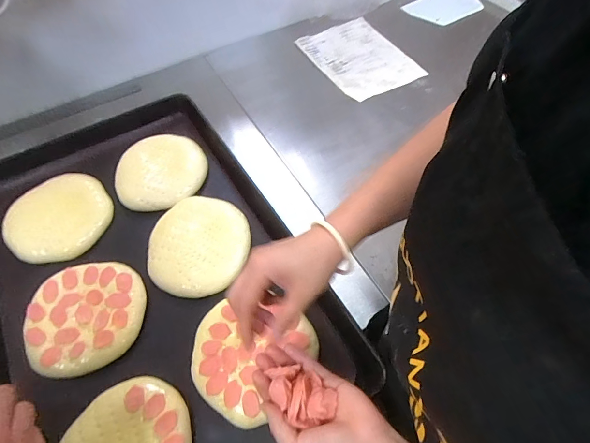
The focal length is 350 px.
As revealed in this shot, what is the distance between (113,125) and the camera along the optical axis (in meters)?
0.622

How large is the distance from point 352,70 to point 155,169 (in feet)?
1.547

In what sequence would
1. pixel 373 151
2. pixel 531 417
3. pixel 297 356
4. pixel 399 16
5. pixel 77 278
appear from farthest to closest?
1. pixel 399 16
2. pixel 373 151
3. pixel 77 278
4. pixel 297 356
5. pixel 531 417

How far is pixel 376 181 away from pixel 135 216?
40.9cm

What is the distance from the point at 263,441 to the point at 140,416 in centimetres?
14.1

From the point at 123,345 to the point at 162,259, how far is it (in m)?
0.119

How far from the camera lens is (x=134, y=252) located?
22.33 inches

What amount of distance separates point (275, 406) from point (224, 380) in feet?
0.372

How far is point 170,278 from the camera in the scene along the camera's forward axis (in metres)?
0.487

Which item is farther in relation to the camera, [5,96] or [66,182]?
[5,96]

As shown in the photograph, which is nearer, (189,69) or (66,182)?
(66,182)

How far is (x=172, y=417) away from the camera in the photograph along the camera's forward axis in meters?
0.398

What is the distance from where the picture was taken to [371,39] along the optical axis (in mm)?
832

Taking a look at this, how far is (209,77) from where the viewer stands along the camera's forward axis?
2.418ft

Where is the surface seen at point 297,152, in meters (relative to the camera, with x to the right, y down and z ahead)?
(0.005, -0.124, 0.631)

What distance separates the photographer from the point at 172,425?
15.50 inches

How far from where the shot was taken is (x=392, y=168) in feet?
1.161

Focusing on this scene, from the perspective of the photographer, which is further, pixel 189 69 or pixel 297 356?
pixel 189 69

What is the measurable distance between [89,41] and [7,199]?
0.388 meters

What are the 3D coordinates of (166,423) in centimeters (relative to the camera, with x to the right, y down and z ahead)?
(-14.3, 22.5, 39.5)

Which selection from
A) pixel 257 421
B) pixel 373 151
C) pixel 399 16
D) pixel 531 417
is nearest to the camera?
pixel 531 417

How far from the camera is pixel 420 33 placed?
1.007 meters

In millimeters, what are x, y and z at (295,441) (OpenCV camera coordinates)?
(1, 186, 299)
